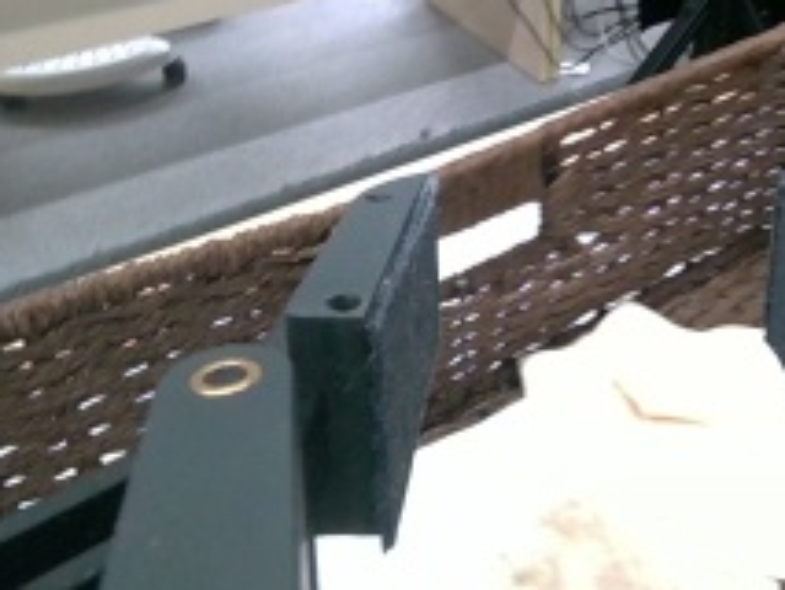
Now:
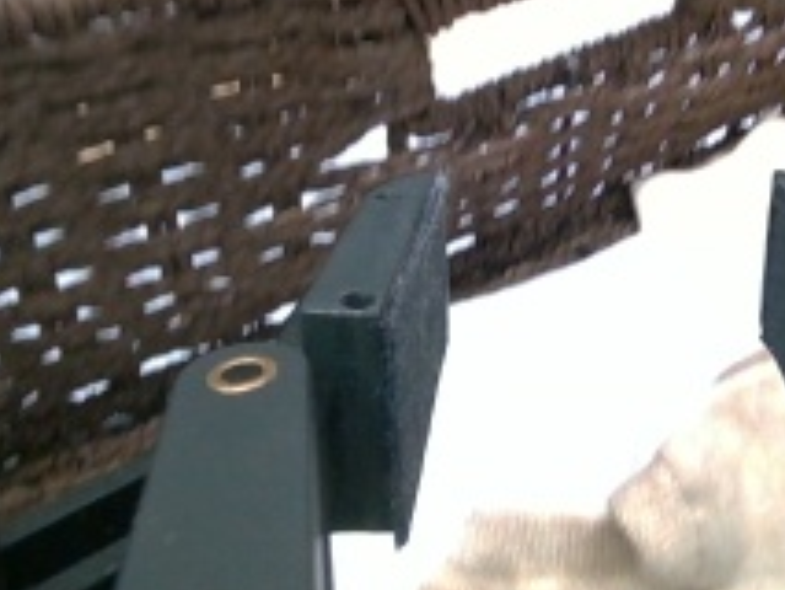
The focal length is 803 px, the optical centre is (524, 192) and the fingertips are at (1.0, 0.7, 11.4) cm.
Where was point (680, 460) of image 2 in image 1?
[514, 555]
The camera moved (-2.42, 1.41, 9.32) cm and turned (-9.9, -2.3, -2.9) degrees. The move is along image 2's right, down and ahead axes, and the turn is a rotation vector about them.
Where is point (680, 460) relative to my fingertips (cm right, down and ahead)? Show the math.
Same point in image 1: (514, 555)
Lens distortion: small
Without the rotation = (514, 555) rotated by (9.9, 2.3, 2.9) degrees = (532, 398)
Parallax in x = 532 - 680 = -148 px
Pixels from centre = 532 - 524 = 8 px
Depth = (focal length × move right - pixels from centre × move ahead) / parallax = (803 × (-2.42) - 8 × 9.32) / (-148) = (-1943.26 - 74.56) / (-148) = -2017.82 / (-148) = 13.6 cm
Right of the camera = (x - centre x) × depth / focal length = (680 - 524) × 13.6 / 803 = 2.6 cm
Down from the camera = (y - centre y) × depth / focal length = (460 - 192) × 13.6 / 803 = 4.5 cm
Offset = (right, down, depth) - fingertips = (2.6, 4.5, 13.6) - (1.0, 0.7, 11.4) = (1.6, 3.8, 2.2) cm
Between the fingers? no
